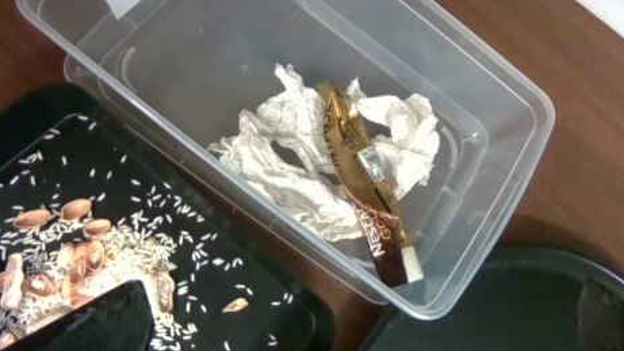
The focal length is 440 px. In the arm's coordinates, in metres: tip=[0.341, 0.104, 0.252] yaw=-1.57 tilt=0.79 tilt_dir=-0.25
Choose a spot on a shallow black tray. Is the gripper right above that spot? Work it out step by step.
Shallow black tray: at (88, 140)
Where the gripper would land: (282, 289)
Offset right in the image ~ -0.152 m
Offset up in the image ~ 0.106 m
Image right, in the arm's axes = (cos(yaw), sin(yaw)) = (cos(-1.57), sin(-1.57)) = (0.001, -1.000)
Image up, in the arm's axes = (-sin(yaw), cos(yaw)) = (1.000, 0.001)
Move = offset right * image right + offset up * image up = -0.152 * (0.001, -1.000) + 0.106 * (1.000, 0.001) = (0.106, 0.152) m
Goal = tip + move = (0.341, 0.104) + (0.106, 0.152) = (0.447, 0.256) m
Distance to move = sqrt(0.106**2 + 0.152**2) = 0.185 m
Lined up (within 0.02 m)? 0.185 >= 0.02, so no
